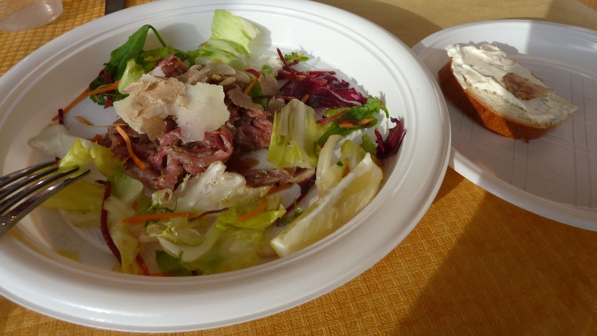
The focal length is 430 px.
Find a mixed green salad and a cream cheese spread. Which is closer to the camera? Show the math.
Mixed green salad: pixel (217, 154), depth ≈ 19.7 cm
Cream cheese spread: pixel (493, 82), depth ≈ 23.4 cm
Depths: 19.7 < 23.4
Closer to the camera: mixed green salad
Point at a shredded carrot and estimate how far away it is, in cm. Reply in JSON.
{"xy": [155, 217], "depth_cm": 17.6}
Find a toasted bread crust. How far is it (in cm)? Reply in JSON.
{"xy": [483, 110], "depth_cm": 23.4}
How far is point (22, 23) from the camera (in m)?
0.298
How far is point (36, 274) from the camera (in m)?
0.137
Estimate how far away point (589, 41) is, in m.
0.266
